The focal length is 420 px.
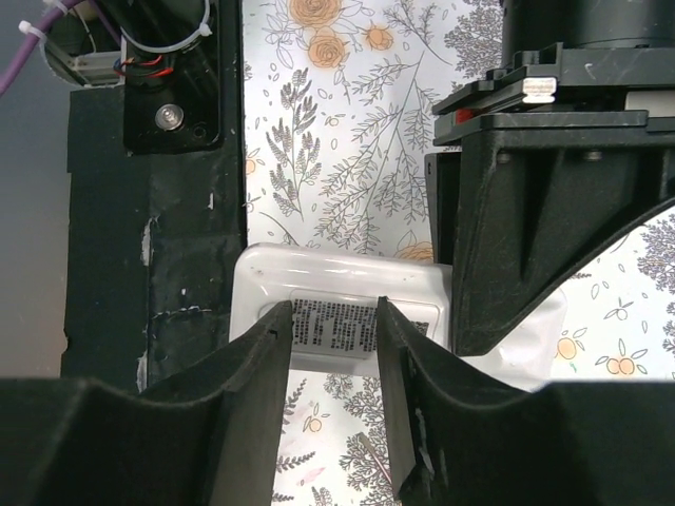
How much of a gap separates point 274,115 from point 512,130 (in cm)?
20.5

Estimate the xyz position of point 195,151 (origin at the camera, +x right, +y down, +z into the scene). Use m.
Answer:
(-0.100, -0.075, 0.291)

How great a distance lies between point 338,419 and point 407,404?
7.33 inches

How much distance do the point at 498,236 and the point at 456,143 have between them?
0.05 metres

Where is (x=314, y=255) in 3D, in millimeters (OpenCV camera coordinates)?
(-8, -1, 153)

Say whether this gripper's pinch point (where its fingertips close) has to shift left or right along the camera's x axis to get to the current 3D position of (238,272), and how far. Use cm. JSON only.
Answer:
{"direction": "left", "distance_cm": 3.5}

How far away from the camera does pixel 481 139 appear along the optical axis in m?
0.12

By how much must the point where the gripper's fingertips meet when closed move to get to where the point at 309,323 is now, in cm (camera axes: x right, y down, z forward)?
(-0.9, 0.5, 0.3)

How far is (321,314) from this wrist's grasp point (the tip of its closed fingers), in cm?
0.6

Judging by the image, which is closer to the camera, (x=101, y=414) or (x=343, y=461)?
(x=101, y=414)

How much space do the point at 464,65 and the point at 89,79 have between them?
276 mm

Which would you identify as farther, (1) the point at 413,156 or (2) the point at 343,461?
(1) the point at 413,156

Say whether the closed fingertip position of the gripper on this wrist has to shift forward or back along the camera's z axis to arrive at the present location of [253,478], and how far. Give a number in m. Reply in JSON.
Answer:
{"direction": "back", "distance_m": 0.067}

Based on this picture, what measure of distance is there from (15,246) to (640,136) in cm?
35.1

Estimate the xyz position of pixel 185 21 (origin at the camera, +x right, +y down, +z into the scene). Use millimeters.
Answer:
(-103, -160, 278)

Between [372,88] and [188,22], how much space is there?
0.439 feet

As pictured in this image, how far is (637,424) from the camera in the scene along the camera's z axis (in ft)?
0.11

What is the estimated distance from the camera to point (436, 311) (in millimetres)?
154

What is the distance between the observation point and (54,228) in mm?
282

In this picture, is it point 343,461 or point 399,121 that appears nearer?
point 343,461

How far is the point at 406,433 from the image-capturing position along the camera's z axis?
0.08 metres

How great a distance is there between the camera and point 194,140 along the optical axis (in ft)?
0.94

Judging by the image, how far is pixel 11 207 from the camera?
0.29 meters

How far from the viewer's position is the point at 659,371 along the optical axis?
249 millimetres

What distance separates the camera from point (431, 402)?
0.206 feet

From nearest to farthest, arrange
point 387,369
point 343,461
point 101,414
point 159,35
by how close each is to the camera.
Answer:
point 101,414 < point 387,369 < point 343,461 < point 159,35

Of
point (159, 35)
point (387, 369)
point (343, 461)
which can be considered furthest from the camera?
point (159, 35)
